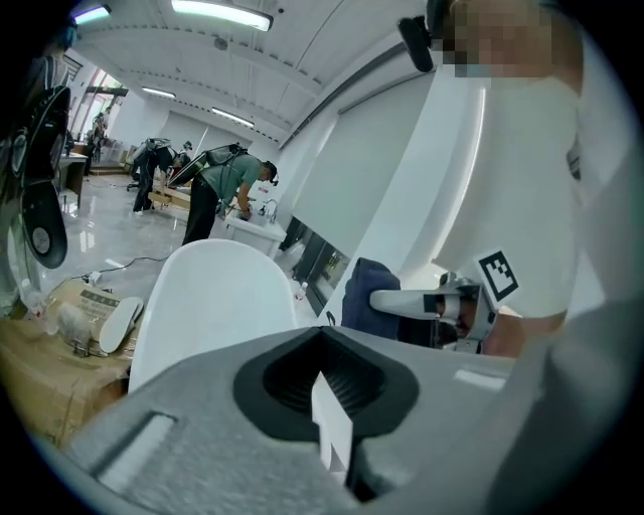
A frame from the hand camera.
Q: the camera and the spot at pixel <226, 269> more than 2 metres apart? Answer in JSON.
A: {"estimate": false}
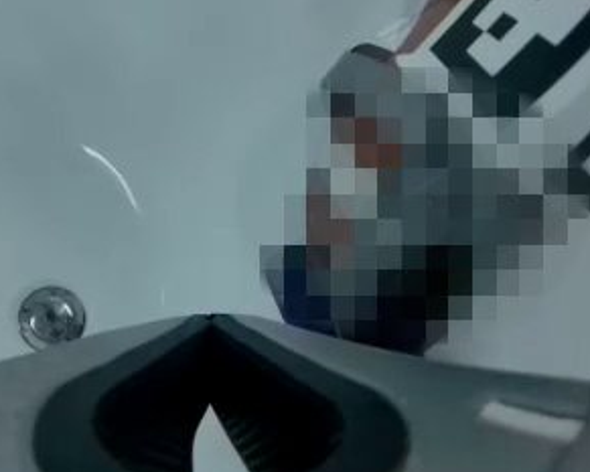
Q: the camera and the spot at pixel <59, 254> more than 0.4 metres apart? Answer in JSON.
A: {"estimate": false}
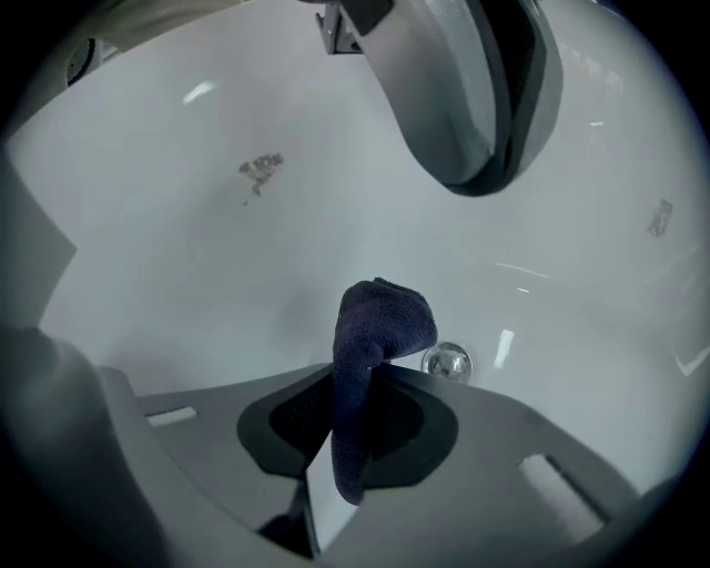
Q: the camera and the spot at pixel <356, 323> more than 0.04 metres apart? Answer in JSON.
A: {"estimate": true}
